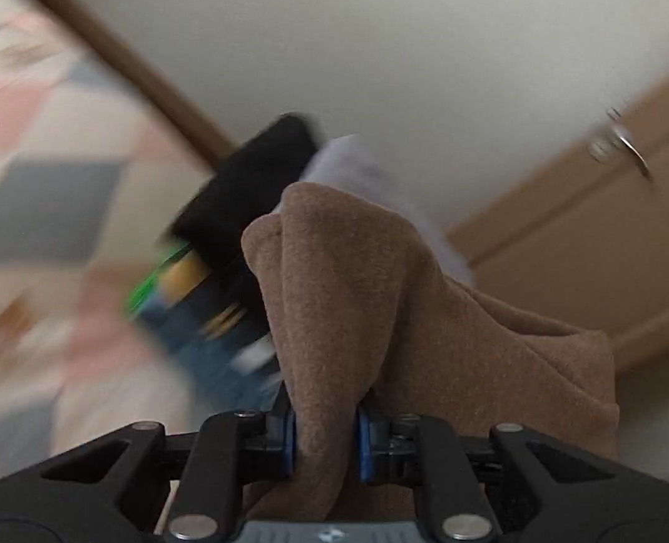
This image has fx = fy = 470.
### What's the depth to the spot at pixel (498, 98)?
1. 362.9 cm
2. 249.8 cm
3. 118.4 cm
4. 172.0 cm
3

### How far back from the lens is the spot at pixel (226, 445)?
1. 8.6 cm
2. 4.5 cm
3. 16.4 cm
1

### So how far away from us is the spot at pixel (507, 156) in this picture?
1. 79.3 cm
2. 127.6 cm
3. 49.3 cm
2

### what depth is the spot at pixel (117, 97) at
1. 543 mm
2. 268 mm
1

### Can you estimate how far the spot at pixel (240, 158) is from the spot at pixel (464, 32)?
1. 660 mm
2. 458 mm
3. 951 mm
3

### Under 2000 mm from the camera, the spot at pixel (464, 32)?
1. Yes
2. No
1

